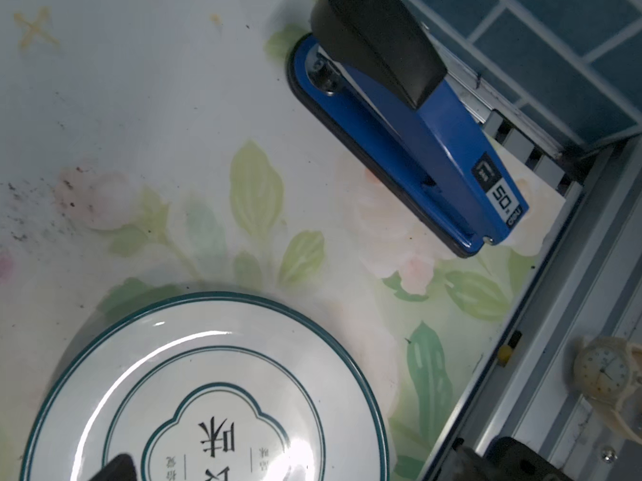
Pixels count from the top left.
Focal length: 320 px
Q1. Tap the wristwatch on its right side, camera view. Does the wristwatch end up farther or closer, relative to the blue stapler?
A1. closer

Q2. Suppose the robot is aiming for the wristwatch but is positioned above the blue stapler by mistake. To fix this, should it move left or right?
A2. right

